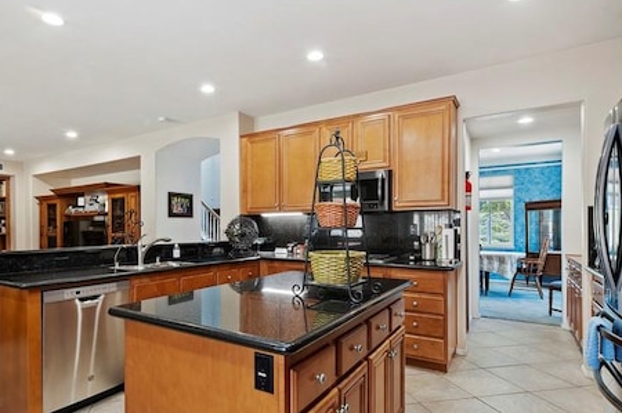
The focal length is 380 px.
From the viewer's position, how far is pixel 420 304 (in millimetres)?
3513

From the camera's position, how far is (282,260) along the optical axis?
431 centimetres

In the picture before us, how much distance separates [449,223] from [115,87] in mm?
3805

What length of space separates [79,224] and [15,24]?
5.46 meters

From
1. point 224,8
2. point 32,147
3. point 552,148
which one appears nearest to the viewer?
point 224,8

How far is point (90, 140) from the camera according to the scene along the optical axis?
20.4ft

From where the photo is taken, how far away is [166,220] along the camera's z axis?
5.68 metres

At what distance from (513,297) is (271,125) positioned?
5350 mm

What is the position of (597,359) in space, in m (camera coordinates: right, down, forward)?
(1.24, 0.68, 1.79)

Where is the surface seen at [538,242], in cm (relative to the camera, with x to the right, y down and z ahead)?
(476, 80, 873)

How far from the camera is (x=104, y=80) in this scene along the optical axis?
150 inches

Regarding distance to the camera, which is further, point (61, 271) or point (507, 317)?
point (507, 317)

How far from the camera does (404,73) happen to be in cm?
400

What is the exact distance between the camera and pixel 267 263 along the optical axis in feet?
14.6

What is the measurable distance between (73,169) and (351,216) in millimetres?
7246

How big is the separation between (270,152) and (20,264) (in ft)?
9.66

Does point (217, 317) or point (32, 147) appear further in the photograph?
point (32, 147)

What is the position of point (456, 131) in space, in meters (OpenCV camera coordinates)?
(1.39, -0.71, 3.97)

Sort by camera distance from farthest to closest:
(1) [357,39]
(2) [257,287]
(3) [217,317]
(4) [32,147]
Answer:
(4) [32,147]
(1) [357,39]
(2) [257,287]
(3) [217,317]

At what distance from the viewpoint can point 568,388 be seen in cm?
316

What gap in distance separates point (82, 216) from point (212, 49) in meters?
5.56

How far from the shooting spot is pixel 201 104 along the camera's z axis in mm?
4664
